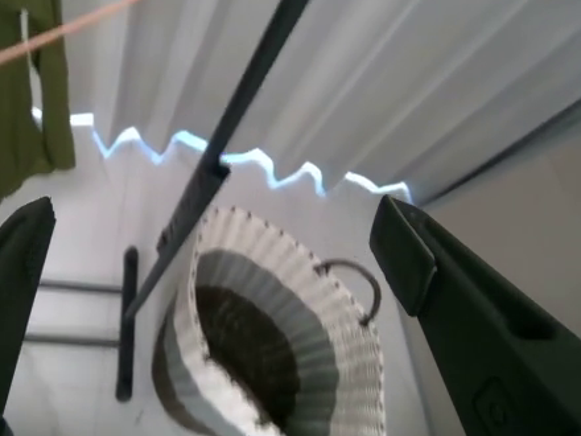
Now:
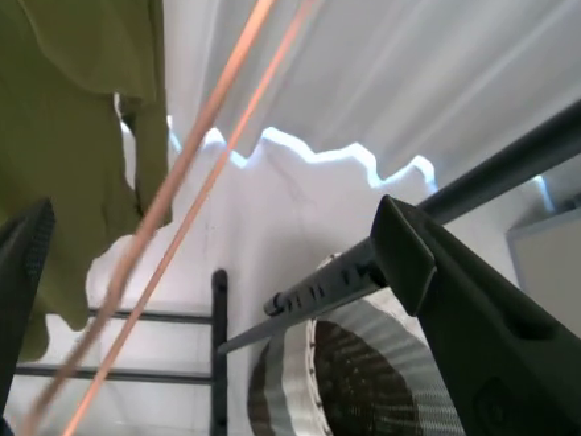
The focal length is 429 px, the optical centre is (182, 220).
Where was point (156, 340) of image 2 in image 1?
[69, 308]
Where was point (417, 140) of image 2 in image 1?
[304, 146]
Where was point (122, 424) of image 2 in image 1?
[32, 385]
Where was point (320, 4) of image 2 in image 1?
[216, 17]
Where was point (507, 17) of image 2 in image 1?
[356, 41]
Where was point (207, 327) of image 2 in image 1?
[118, 297]
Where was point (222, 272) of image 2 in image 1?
[133, 249]
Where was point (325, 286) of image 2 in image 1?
[191, 196]
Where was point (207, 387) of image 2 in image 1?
[115, 351]
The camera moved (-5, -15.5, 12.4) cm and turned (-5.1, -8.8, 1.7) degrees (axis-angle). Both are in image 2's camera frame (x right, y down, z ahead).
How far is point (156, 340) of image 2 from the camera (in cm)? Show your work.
Match in image 1: (69, 308)
Lens distortion: small
Corrected for the turn = (69, 308) rotated by (5.1, 8.8, -1.7) degrees = (140, 269)
Shift in y = 269 - 340 = -71 px
Pixels from centre = 269 - 220 = 49 px
Depth = (focal length × move down - pixels from centre × move ahead) / shift = (429 × (-15.5) - 49 × 12.4) / (-71) = (-6649.5 - 607.6) / (-71) = -7257.1 / (-71) = 102.2 cm
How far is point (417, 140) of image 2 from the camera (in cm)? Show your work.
Match in image 1: (304, 146)
Lens distortion: small
Corrected for the turn = (304, 146) rotated by (5.1, 8.8, -1.7) degrees = (379, 95)
Shift in y = 95 - 140 = -45 px
Pixels from centre = 95 - 220 = -125 px
Depth = (focal length × move down - pixels from centre × move ahead) / shift = (429 × (-15.5) - (-125) × 12.4) / (-45) = (-6649.5 - (-1550)) / (-45) = -5099.5 / (-45) = 113.3 cm
